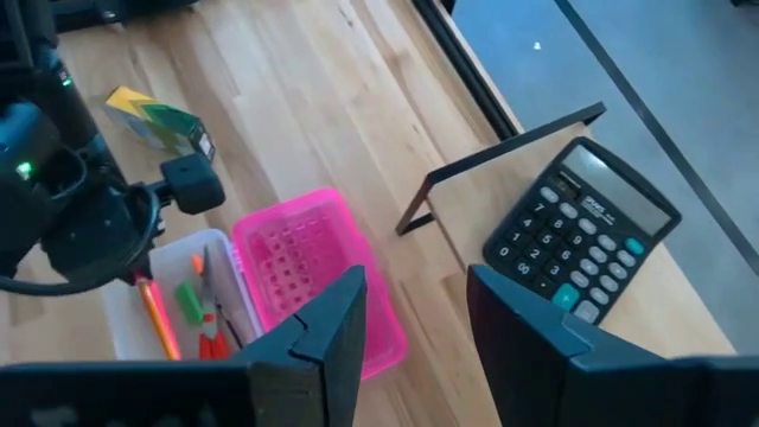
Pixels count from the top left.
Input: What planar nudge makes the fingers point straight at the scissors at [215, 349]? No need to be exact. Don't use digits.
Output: Nineteen centimetres left, twenty-two centimetres down
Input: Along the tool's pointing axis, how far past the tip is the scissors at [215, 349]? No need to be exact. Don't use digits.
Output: Twenty-four centimetres
